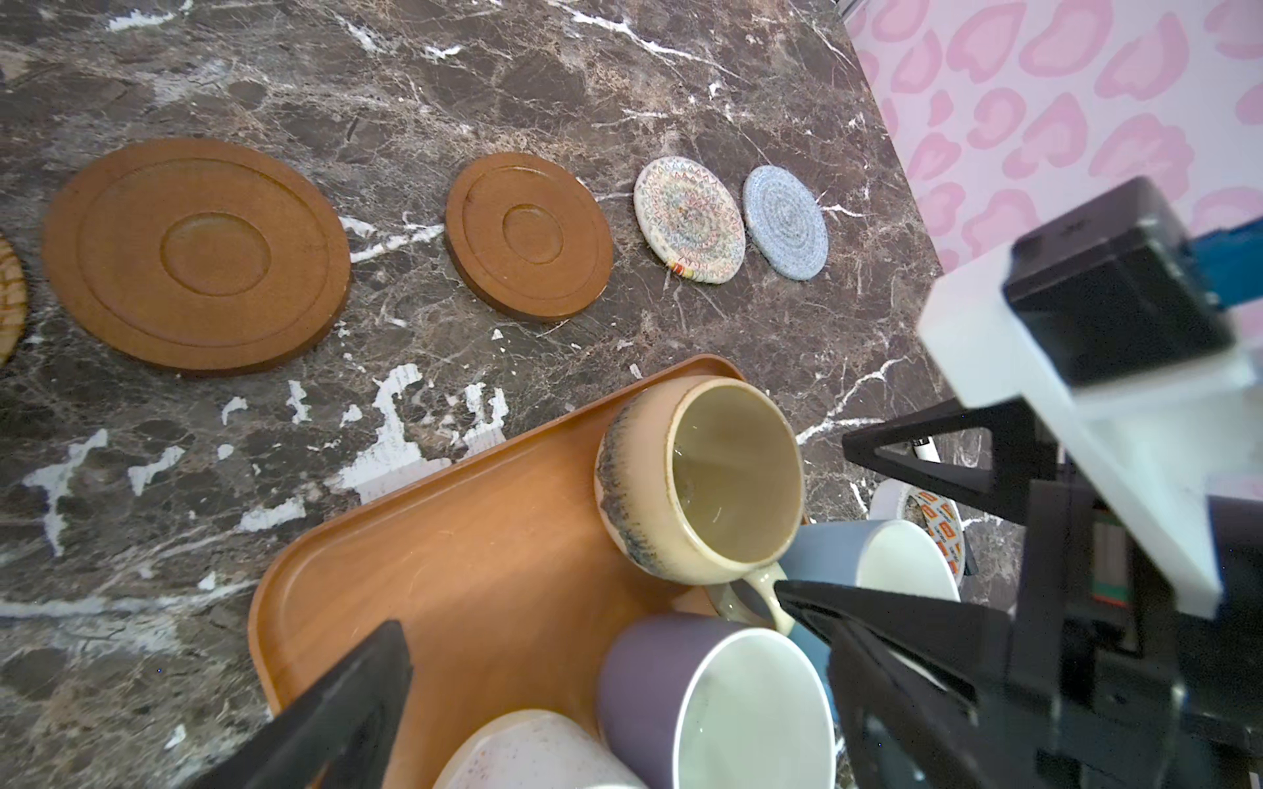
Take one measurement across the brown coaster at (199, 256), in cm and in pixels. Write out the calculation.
Actual span ≈ 10.9 cm
Edge pixels: (192, 372), (200, 140)
Span in the image = √((200 - 192)² + (372 - 140)²) = 232 px
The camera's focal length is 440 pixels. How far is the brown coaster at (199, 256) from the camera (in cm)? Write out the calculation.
Depth = focal length · actual span / span in the image = 440 · 10.9 / 232 = 20.7 cm
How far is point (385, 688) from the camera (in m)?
0.084
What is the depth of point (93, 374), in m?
0.185
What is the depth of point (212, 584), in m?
0.186
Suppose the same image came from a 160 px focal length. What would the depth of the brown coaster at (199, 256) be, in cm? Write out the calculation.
Depth = focal length · actual span / span in the image = 160 · 10.9 / 232 = 7.5 cm
